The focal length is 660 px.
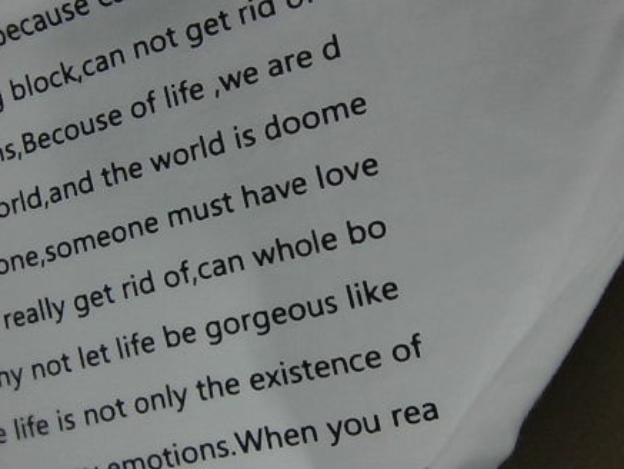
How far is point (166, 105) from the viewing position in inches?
9.95

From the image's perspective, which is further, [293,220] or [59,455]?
[59,455]

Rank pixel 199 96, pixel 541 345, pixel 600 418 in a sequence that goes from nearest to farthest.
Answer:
pixel 541 345 < pixel 600 418 < pixel 199 96

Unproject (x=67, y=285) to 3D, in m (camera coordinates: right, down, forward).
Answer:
(-0.096, 0.020, 0.264)

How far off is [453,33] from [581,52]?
4.3 centimetres

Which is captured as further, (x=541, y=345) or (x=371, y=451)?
(x=371, y=451)

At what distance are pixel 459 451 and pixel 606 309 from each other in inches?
3.16

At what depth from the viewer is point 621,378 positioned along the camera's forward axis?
0.222 m

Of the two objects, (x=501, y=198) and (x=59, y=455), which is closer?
(x=501, y=198)

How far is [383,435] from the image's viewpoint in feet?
0.777

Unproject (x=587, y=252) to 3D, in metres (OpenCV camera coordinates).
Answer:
(0.091, 0.006, 0.217)

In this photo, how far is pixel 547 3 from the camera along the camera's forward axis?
21.9cm

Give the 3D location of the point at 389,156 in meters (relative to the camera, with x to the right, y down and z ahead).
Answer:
(0.027, -0.028, 0.234)

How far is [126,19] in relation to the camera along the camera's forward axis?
0.838ft

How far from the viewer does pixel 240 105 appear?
24.5 centimetres

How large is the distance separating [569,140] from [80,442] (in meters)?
0.215

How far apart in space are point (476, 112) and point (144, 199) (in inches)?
5.03

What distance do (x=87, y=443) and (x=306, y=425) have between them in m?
0.089

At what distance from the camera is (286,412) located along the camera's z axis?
0.803 ft

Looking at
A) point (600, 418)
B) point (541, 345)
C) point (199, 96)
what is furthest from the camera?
point (199, 96)

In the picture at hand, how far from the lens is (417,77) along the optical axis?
9.08 inches

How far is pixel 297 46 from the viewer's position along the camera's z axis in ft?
0.788

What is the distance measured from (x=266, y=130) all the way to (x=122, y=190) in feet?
0.204
